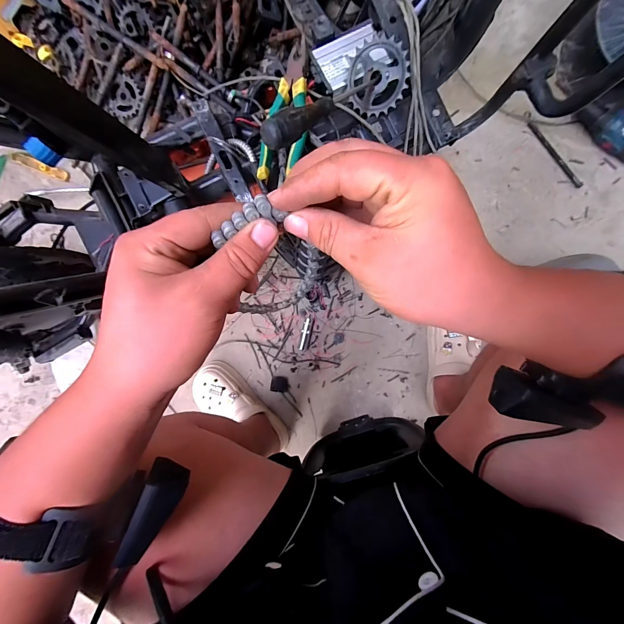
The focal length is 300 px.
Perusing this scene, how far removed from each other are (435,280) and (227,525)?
298 mm

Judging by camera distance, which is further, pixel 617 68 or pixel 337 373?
pixel 337 373

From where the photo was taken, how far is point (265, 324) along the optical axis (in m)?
0.770

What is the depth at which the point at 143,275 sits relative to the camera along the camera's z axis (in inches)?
6.39

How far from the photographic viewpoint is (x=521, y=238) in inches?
28.83

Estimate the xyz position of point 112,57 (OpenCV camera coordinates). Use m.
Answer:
(-0.469, -0.594, 0.732)

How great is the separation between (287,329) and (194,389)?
0.269m

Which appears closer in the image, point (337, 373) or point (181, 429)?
point (181, 429)

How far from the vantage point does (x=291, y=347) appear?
2.499 feet

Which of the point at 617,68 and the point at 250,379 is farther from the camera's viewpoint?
the point at 250,379

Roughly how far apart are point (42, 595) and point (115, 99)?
0.947 metres

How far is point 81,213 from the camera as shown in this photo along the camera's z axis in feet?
1.623

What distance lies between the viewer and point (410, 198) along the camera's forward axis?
5.58 inches

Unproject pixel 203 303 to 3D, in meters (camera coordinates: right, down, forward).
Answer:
(-0.059, -0.004, 0.164)

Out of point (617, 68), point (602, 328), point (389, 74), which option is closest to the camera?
point (602, 328)

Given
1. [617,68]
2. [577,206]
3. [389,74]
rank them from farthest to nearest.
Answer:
[577,206] > [389,74] > [617,68]

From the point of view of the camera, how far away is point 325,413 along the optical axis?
30.02 inches

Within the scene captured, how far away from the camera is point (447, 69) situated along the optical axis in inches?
17.16

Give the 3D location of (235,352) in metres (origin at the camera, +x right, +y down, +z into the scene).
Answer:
(-0.199, 0.109, 0.778)

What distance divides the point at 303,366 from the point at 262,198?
2.044 feet

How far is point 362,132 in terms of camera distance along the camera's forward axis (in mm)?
457

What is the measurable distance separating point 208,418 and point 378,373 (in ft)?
1.534

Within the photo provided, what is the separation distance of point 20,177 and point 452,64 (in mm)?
1057
